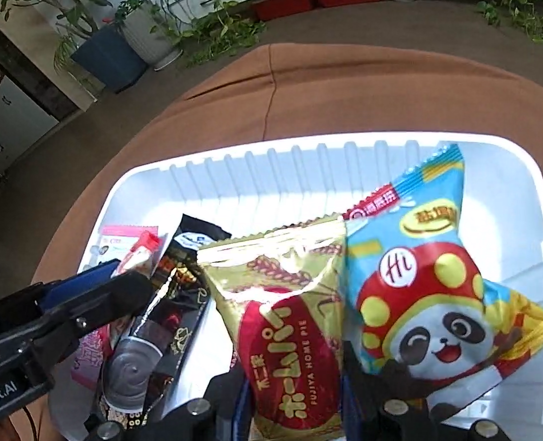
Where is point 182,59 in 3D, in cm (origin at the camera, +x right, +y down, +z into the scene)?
(-55.8, -102.0, 166.5)

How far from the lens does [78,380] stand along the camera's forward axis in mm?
151

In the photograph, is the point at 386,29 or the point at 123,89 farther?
the point at 123,89

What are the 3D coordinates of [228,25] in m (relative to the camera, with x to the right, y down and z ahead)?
(-0.249, -1.067, 1.402)

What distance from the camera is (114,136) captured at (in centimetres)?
151.1

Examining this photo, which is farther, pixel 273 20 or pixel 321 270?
pixel 273 20

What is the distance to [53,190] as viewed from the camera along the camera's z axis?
5.408ft

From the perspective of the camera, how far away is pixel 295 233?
0.304 ft

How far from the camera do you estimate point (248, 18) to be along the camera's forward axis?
1.47 metres

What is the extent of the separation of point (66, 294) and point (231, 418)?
0.413 ft

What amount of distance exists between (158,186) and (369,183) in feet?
0.45

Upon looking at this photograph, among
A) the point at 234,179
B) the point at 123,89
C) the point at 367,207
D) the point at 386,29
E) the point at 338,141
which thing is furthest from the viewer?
the point at 123,89

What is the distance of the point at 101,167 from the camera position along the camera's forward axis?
140.5cm

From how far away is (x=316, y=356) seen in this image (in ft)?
0.27

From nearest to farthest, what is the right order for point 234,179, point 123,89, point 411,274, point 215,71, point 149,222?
point 411,274, point 234,179, point 149,222, point 215,71, point 123,89

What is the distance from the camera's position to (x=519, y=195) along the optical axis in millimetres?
94

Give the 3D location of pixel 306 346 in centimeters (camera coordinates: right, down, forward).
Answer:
(1.0, 3.7, 8.3)

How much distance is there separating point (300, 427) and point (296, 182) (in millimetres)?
117

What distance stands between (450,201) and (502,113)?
0.13 metres

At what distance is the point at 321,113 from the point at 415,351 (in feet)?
0.55

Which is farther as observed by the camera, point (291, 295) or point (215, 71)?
point (215, 71)

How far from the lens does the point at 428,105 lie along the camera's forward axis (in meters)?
0.17

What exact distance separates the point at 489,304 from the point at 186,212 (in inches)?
6.96
